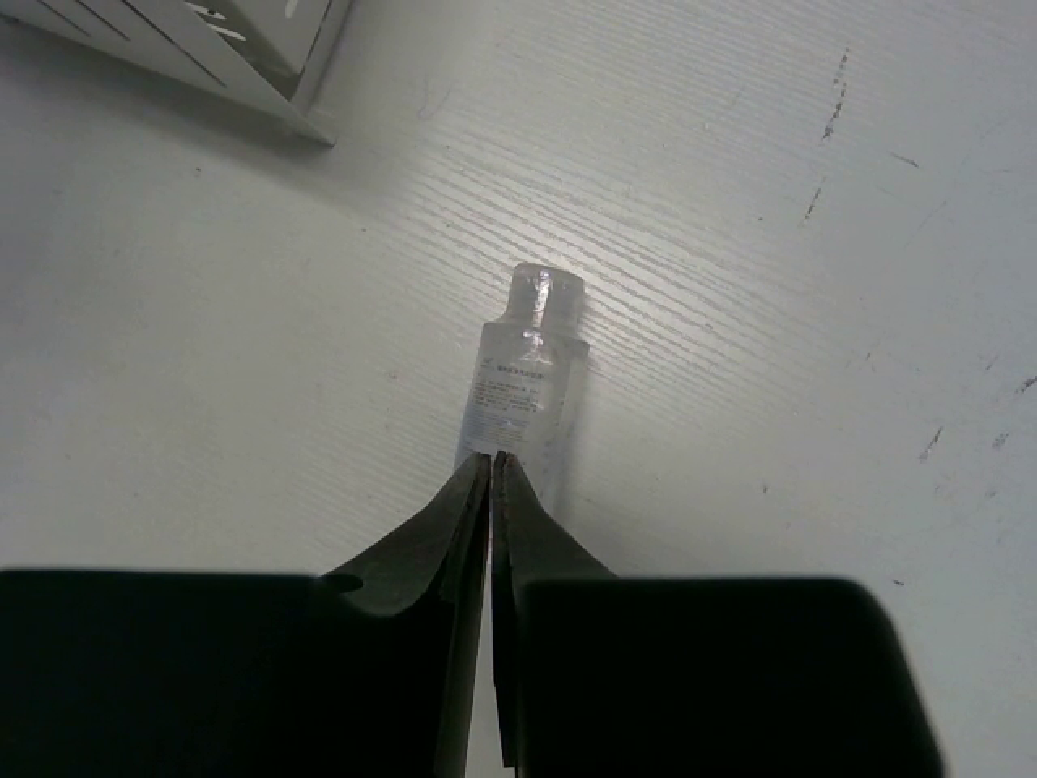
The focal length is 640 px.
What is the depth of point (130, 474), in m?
0.286
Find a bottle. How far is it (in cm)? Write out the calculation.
Location: (530, 365)
Opposite edges: (475, 372), (579, 395)
Apparent size = sqrt((579 - 475)^2 + (395 - 372)^2) = 107 px
True size ≈ 4.0 cm
Distance from the camera = focal length * true size / apparent size = 640 * 4.0 / 107 = 23.9 cm
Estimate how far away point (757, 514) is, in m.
0.252
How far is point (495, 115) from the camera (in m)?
0.265
